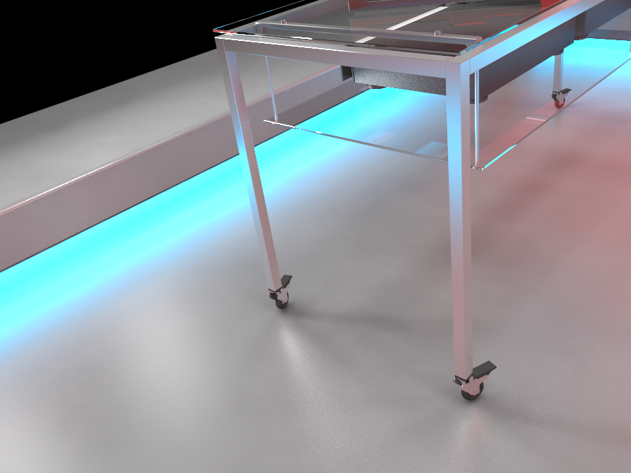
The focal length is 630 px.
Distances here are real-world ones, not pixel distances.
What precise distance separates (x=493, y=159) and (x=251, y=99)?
1.37 metres

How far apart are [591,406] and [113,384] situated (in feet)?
3.29

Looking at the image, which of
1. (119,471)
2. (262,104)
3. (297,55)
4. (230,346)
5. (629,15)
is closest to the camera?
(297,55)

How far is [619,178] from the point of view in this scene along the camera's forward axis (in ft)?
6.24

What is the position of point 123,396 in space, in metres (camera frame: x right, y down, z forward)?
(-0.42, 0.35, 1.38)

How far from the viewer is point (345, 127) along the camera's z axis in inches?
49.4

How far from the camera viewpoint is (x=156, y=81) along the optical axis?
2631mm

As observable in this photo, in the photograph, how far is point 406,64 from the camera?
933 millimetres

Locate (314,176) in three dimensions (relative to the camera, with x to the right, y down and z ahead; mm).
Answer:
(-5, -214, 2217)

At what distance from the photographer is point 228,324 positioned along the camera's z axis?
1.54 m

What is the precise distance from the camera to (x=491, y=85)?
4.13ft

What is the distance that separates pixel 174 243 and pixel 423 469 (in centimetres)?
111

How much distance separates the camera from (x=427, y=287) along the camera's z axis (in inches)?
61.4

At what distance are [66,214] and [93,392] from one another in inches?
24.8

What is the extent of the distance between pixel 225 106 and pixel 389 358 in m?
1.22

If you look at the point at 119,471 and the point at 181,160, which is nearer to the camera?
the point at 119,471

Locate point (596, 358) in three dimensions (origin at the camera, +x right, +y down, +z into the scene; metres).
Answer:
(0.58, 0.25, 1.27)

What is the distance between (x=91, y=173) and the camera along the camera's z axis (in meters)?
1.84

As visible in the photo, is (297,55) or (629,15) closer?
(297,55)

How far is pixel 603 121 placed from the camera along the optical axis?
7.52ft

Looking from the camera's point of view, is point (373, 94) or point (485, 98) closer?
point (485, 98)

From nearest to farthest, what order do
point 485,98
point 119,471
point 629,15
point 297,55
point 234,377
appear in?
point 297,55, point 119,471, point 485,98, point 234,377, point 629,15

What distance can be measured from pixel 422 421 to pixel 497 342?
0.91 feet
